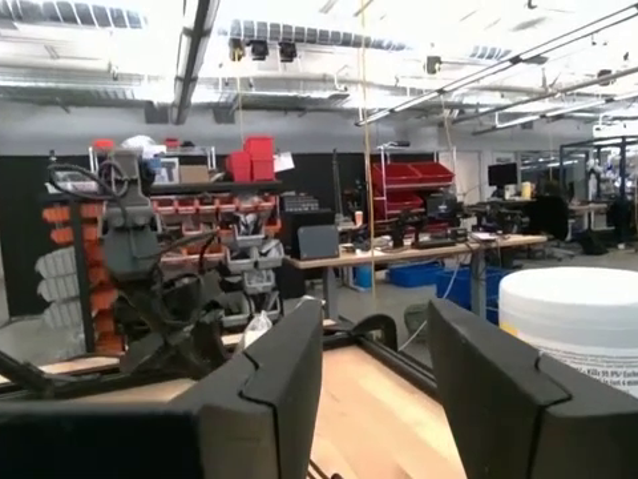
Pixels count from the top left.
How much farther from the camera is the surface at column 254, row 69 than the surface at column 166, row 206? -> 2.56 metres
How much farther from the camera is the surface at column 339, row 180 than the surface at column 129, row 453? -> 5.25 metres
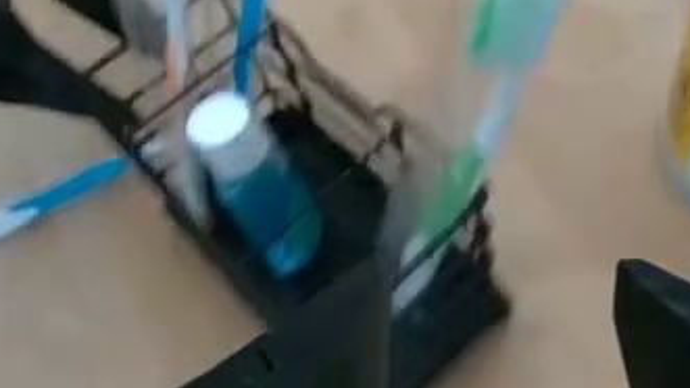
How much farther from the camera is the surface at column 620, row 147 than the surface at column 209, row 176? -> 0.05 metres
